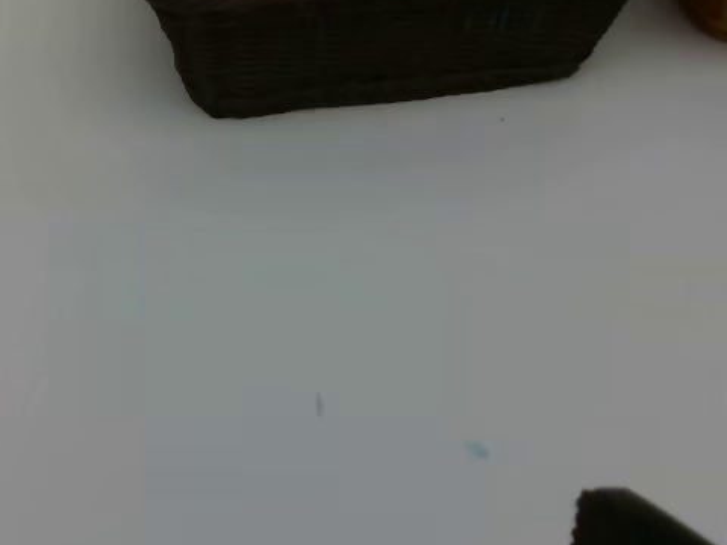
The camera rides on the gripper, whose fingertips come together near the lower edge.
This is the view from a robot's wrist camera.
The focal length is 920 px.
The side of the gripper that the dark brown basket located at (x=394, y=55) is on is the right.
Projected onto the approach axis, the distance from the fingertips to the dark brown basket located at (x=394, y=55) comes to 0.34 m.
